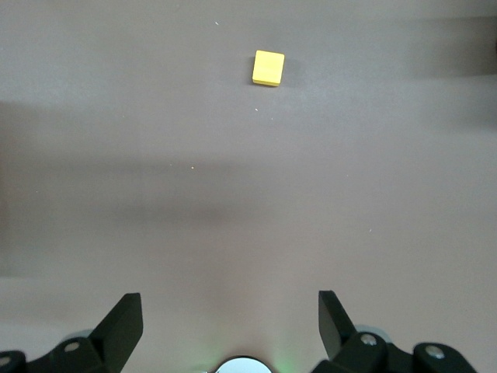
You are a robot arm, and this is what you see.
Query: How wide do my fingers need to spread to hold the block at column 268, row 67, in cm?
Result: Around 5.2 cm.
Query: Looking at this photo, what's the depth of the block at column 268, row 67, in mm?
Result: Around 525 mm.
